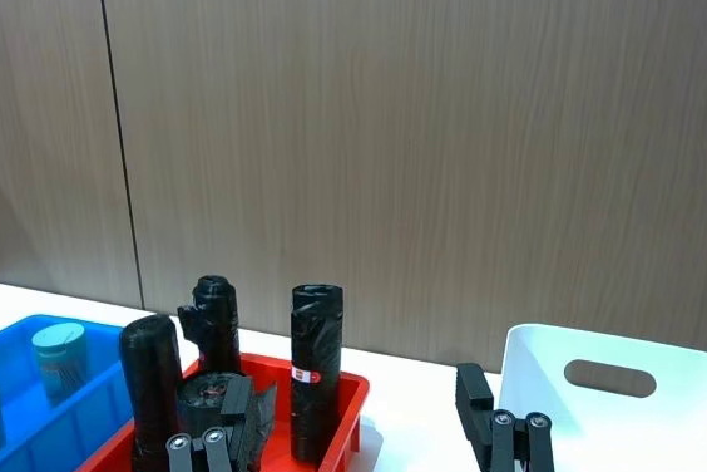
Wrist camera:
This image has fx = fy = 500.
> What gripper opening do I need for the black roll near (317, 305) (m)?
Roughly 0.041 meters
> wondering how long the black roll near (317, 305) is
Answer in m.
Roughly 0.162 meters
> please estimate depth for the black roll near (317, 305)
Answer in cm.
Roughly 41.8 centimeters
